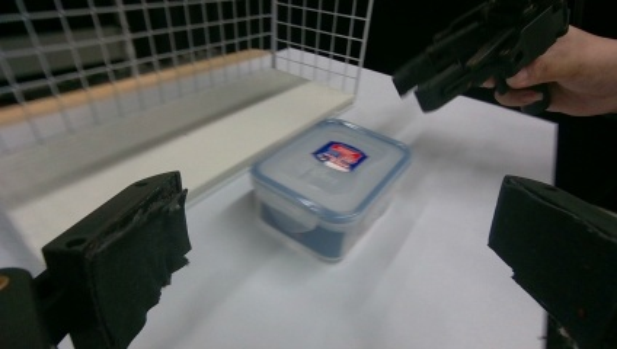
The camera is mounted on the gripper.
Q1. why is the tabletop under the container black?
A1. it isn't, the tabletop is white

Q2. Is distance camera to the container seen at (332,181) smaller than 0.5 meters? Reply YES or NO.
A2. YES

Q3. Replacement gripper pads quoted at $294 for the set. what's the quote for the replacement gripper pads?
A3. $294

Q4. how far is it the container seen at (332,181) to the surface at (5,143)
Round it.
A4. Around 0.31 meters

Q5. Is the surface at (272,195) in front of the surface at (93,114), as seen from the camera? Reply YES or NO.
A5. YES

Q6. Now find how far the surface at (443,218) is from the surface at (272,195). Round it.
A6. Around 0.16 meters

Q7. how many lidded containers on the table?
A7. one

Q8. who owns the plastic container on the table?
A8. can't tell from the photo

